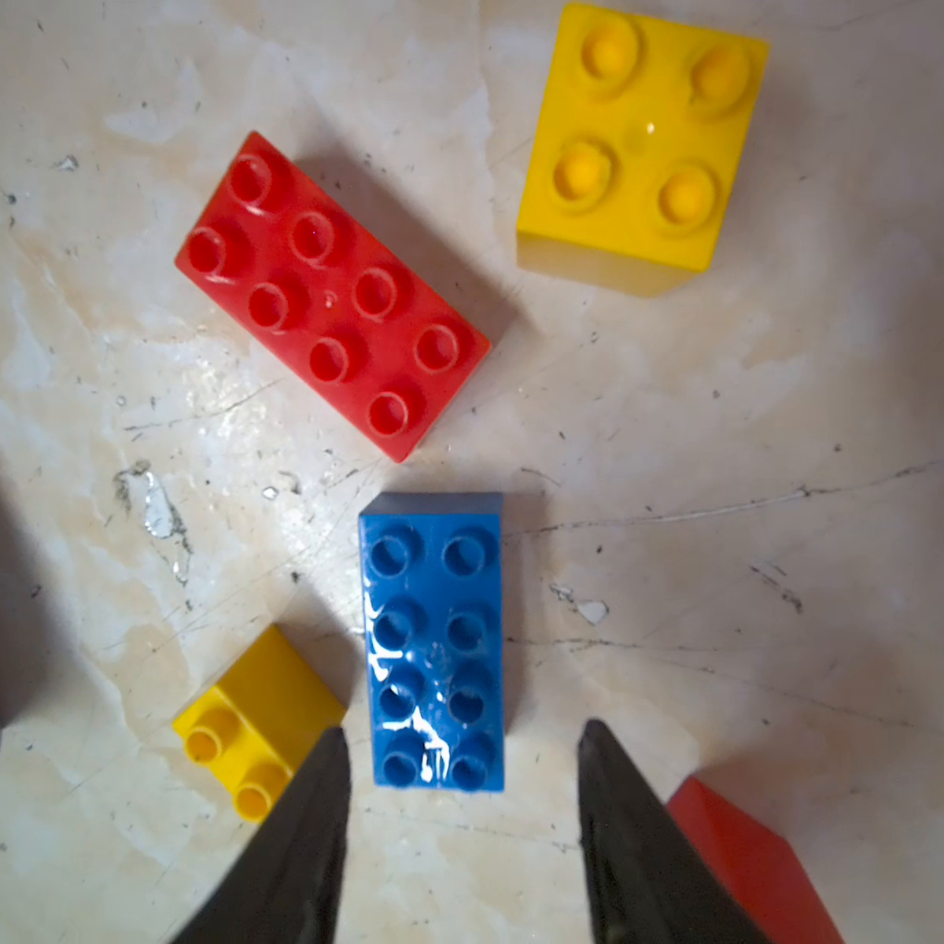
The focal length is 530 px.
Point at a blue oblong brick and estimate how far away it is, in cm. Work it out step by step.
Position in the image: (433, 647)
Endpoints: (366, 644), (502, 642)
Size in pixels = sqrt((502 - 366)^2 + (644 - 642)^2) = 136 px
True size ≈ 3.0 cm
Depth = focal length * true size / size in pixels = 530 * 3.0 / 136 = 11.7 cm
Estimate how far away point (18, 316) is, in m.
0.14
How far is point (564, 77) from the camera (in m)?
0.08
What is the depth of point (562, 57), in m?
0.08
